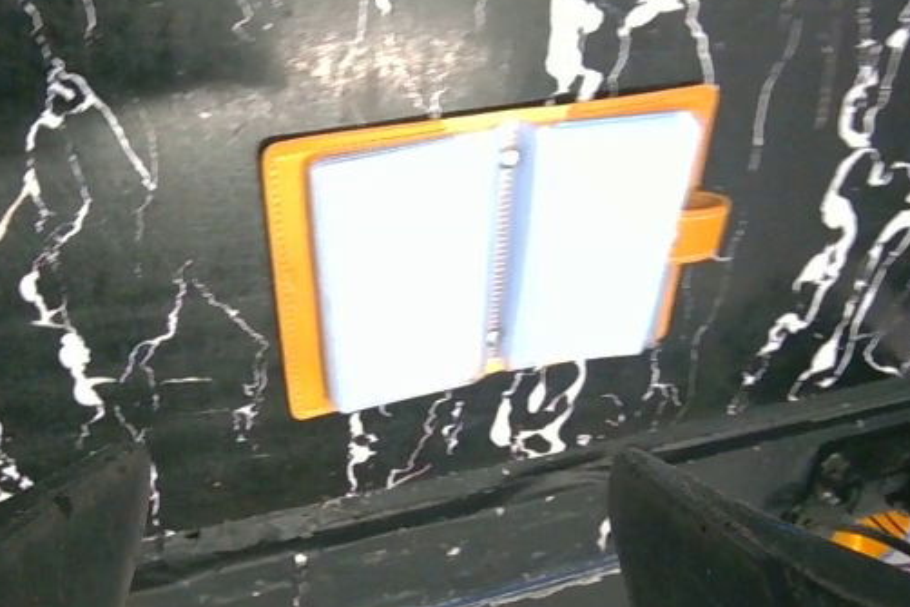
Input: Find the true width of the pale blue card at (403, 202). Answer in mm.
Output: approximately 60 mm
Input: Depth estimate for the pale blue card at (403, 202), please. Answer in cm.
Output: approximately 24.6 cm
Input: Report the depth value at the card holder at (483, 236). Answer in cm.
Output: approximately 26.2 cm
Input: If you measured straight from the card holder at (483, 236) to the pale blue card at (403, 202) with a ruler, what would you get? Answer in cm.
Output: approximately 3.2 cm
